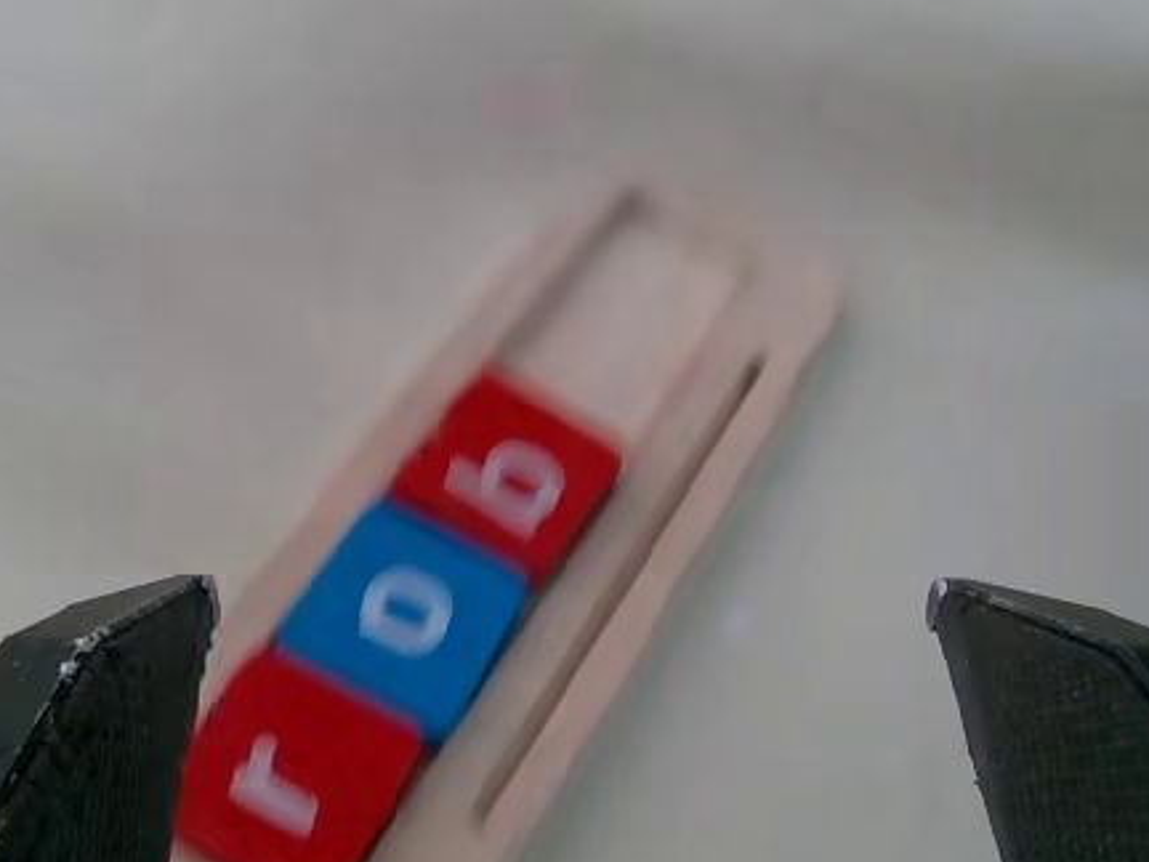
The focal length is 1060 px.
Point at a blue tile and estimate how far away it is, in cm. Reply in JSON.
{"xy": [408, 613], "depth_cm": 16.4}
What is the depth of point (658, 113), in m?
0.24
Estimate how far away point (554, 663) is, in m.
0.17
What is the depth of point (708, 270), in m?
0.22
